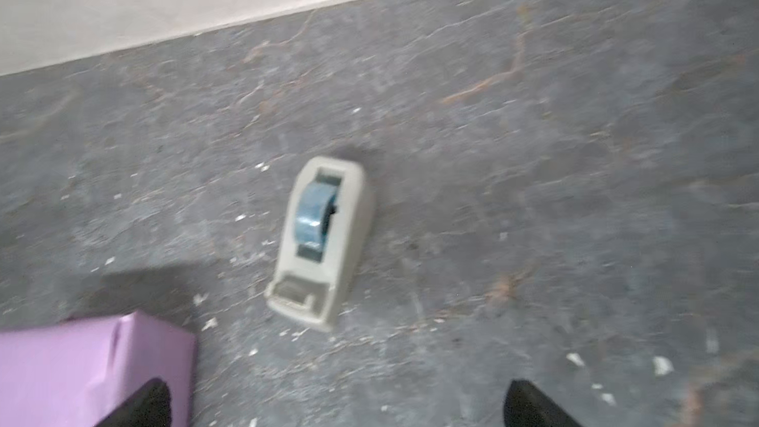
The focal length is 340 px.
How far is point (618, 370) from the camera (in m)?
0.214
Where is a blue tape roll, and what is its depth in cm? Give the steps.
Pixel: (315, 207)
Edge pixels: (305, 246), (323, 182)
Size in pixels = √((323 - 305)² + (246 - 182)²) = 66 px
Physical size ≈ 4.5 cm
Distance from the camera = focal length · physical size / size in pixels = 340 · 4.5 / 66 = 23.2 cm
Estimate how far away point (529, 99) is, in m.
0.309
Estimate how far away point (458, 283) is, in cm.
25.6
